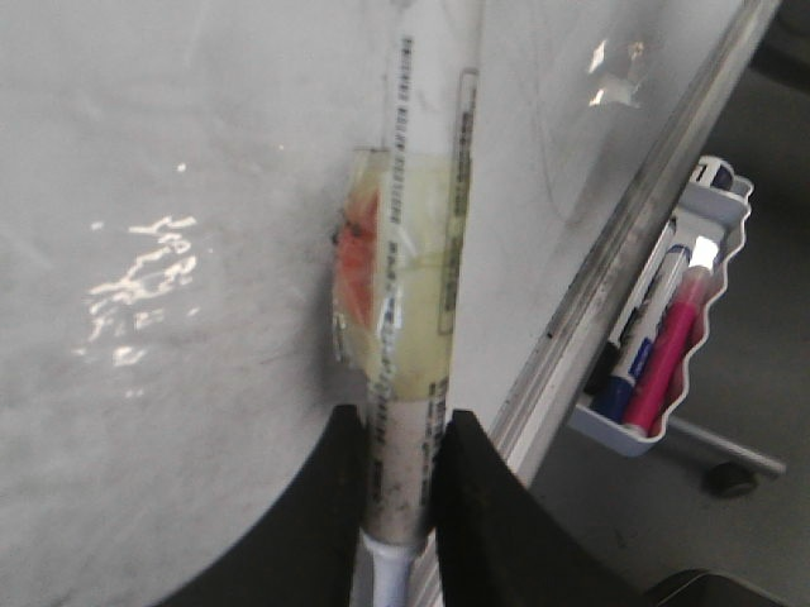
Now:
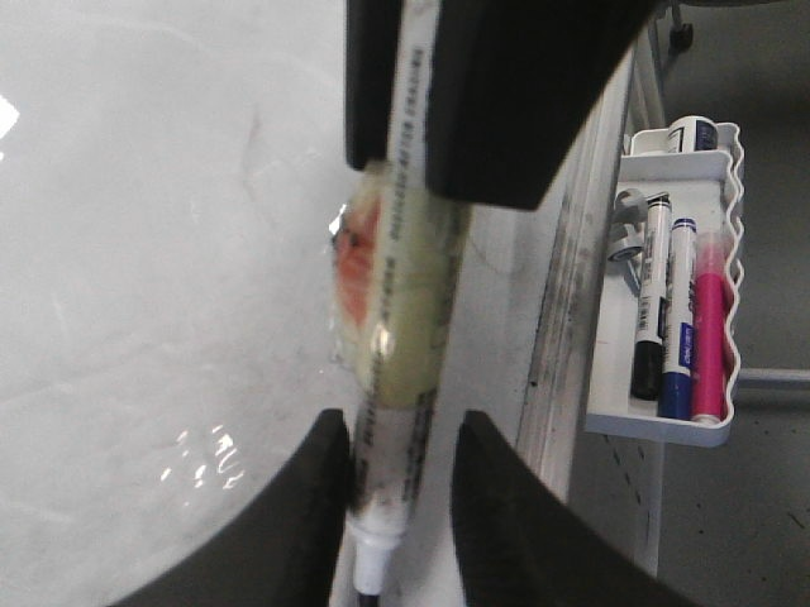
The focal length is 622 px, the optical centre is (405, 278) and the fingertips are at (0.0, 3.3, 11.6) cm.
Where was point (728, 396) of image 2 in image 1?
[664, 418]
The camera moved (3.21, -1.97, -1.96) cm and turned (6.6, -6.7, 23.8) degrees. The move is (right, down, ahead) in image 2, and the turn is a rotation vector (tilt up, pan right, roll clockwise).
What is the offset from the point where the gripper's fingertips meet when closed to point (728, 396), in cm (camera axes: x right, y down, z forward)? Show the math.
Same point in image 1: (664, 418)
Lens distortion: small
With the camera's turn undone = (664, 418) rotated by (-6.6, 6.7, -23.8) degrees = (814, 361)
Parallax in x = 814 - 728 = 86 px
Pixels from centre = 814 - 405 = 409 px
Depth = (focal length * move right - pixels from centre * move ahead) / parallax = (622 * 3.21 - 409 * (-1.96)) / 86 = (1996.62 - (-801.64)) / 86 = 2798.26 / 86 = 32.5 cm
Right of the camera: about 16.6 cm
Down from the camera: about 6.1 cm
Offset = (right, down, depth) - fingertips = (16.6, 6.1, 32.5) - (0.0, 3.3, 11.6) = (16.6, 2.8, 20.9) cm
If I closed now, would that point be between the fingertips? no
